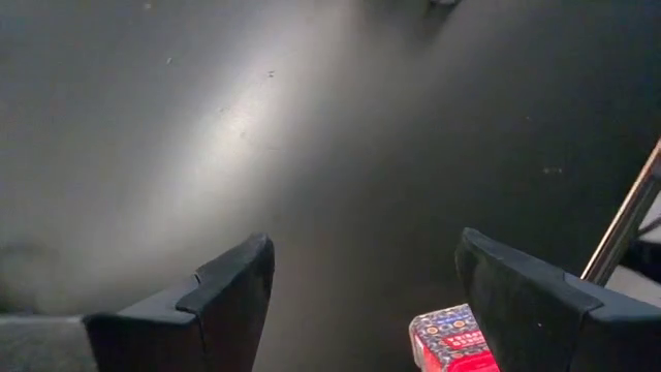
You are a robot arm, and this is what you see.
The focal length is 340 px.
the red container at [452, 339] separation from fingertips - 16.8 cm.
